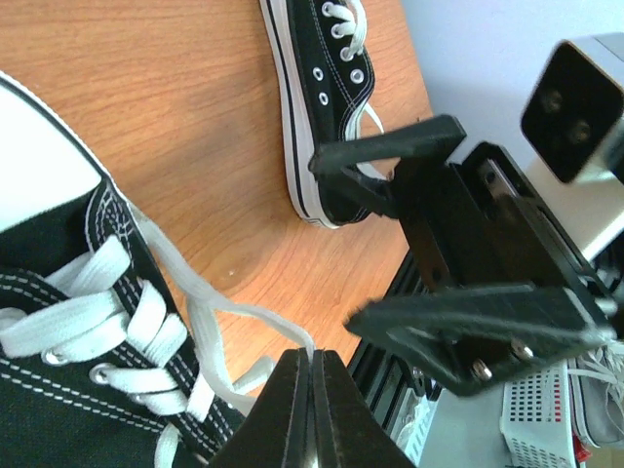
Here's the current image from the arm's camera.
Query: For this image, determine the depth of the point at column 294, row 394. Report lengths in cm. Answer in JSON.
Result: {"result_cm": 7.1}
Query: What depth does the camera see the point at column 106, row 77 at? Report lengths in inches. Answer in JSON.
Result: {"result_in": 7.0}
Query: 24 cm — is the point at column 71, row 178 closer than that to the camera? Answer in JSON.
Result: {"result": true}
